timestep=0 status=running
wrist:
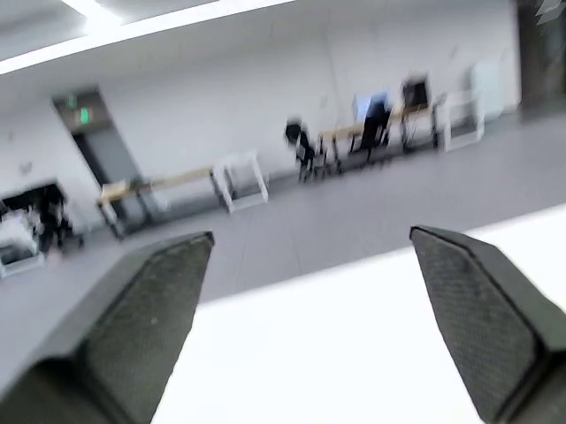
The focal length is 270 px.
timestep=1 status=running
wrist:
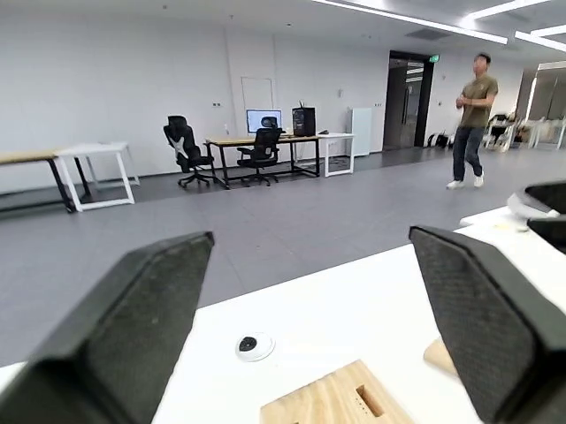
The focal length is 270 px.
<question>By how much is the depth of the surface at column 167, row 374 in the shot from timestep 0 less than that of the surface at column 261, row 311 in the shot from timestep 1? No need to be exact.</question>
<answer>16 inches</answer>
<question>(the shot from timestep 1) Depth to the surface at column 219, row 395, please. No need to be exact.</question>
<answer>approx. 13 inches</answer>
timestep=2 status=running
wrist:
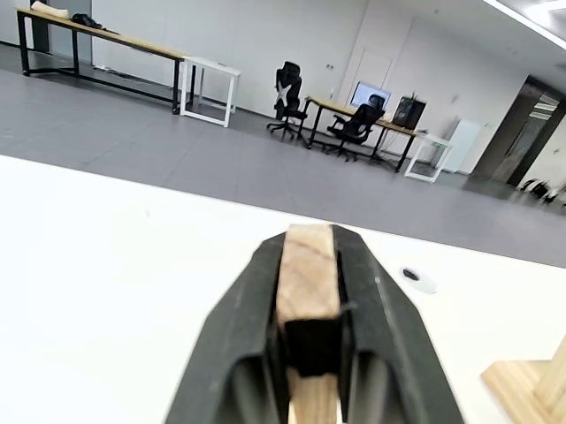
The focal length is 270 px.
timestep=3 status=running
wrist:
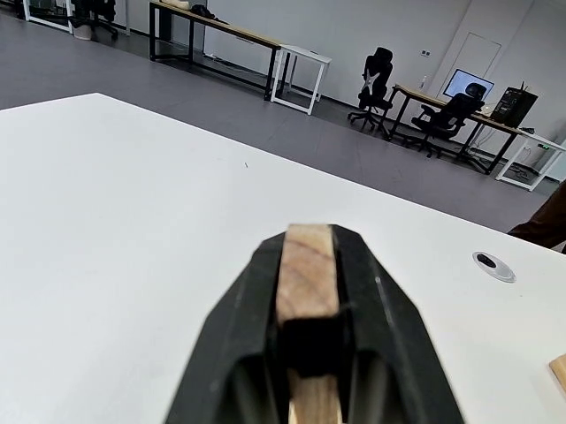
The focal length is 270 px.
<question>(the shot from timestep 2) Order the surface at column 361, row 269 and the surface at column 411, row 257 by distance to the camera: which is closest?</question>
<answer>the surface at column 361, row 269</answer>
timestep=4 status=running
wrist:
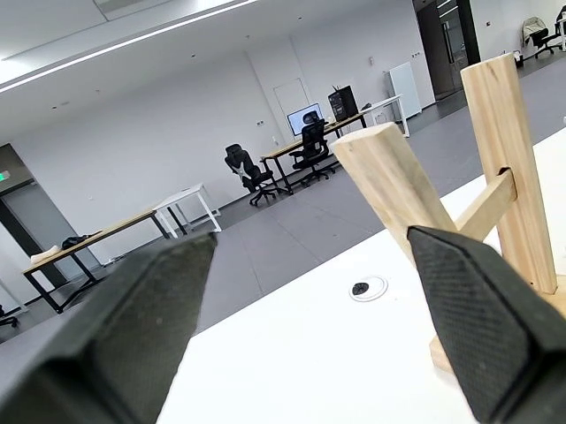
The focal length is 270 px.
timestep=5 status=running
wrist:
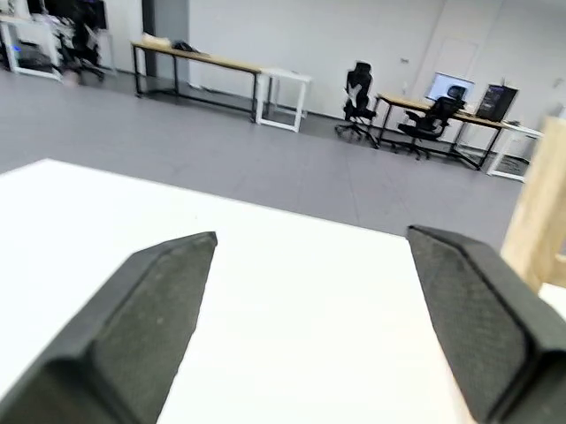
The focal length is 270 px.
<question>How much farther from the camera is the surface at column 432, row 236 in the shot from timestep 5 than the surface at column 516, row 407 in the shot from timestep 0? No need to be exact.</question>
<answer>1 inch</answer>
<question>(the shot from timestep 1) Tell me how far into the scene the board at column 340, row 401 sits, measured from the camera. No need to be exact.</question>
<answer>approx. 11 inches</answer>
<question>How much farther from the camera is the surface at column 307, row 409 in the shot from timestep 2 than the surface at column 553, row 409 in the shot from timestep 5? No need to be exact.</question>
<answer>1 inch</answer>
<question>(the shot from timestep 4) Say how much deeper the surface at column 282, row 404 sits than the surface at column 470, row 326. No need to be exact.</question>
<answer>approx. 9 inches</answer>
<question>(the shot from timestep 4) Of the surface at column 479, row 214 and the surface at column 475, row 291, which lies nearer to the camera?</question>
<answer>the surface at column 475, row 291</answer>
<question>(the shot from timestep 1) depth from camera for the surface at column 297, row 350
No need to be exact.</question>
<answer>approx. 16 inches</answer>
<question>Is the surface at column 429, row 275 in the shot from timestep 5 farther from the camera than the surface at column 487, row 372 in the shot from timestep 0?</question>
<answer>yes</answer>
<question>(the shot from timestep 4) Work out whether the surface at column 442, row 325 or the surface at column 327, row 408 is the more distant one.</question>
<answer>the surface at column 327, row 408</answer>
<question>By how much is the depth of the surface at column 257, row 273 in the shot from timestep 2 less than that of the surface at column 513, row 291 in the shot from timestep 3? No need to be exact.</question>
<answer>12 inches</answer>
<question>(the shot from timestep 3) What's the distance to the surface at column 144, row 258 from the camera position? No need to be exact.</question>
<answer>approx. 10 inches</answer>
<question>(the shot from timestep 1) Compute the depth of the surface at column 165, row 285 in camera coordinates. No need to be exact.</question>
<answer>approx. 3 inches</answer>
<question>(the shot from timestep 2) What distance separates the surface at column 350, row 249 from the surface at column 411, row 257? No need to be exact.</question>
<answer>approx. 19 inches</answer>
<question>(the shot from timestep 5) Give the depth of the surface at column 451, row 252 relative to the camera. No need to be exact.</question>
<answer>approx. 3 inches</answer>
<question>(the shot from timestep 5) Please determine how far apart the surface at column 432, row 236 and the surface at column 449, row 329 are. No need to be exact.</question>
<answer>approx. 1 inch</answer>
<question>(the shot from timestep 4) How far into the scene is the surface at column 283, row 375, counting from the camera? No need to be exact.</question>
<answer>approx. 13 inches</answer>
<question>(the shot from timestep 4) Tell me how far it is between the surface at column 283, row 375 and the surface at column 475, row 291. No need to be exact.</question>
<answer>approx. 13 inches</answer>
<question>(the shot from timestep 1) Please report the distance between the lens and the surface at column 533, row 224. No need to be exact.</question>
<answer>approx. 8 inches</answer>
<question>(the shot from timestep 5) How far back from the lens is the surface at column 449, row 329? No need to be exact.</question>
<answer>approx. 3 inches</answer>
